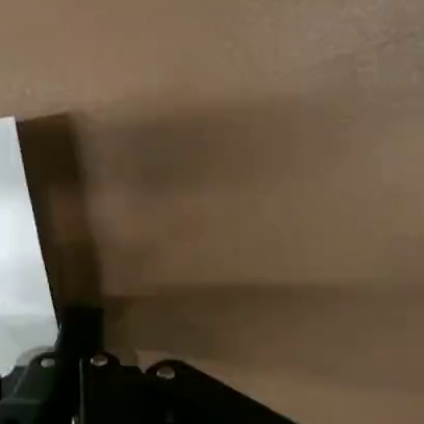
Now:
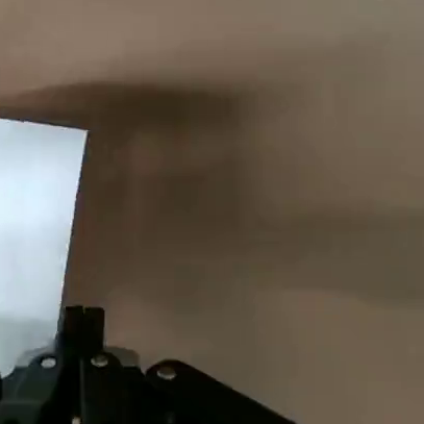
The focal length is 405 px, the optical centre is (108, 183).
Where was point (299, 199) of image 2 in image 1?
[107, 288]
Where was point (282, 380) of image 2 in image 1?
out of view
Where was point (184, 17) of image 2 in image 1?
out of view
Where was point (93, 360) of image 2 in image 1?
on the gripper
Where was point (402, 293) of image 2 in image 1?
hidden
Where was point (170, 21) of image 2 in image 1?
out of view
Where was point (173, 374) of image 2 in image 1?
on the gripper
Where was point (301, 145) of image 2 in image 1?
[105, 230]
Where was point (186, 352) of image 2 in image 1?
out of view
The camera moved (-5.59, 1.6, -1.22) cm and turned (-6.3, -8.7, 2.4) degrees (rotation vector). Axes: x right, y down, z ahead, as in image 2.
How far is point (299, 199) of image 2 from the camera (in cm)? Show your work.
Same point in image 1: (107, 288)
Lens distortion: small
With the camera's turn undone = (107, 288) rotated by (6.3, 8.7, -2.4) degrees = (172, 241)
Shift in x = 172 - 299 = -127 px
Pixels from centre = 172 - 108 = 64 px
Depth = (focal length · move right - pixels from centre · move ahead) / shift = (405 · (-5.59) - 64 · (-1.22)) / (-127) = (-2263.95 - (-78.08)) / (-127) = -2185.87 / (-127) = 17.2 cm
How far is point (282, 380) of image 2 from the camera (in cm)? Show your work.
Same point in image 1: out of view, so can't triangulate
Estimated depth ≈ 20.0 cm
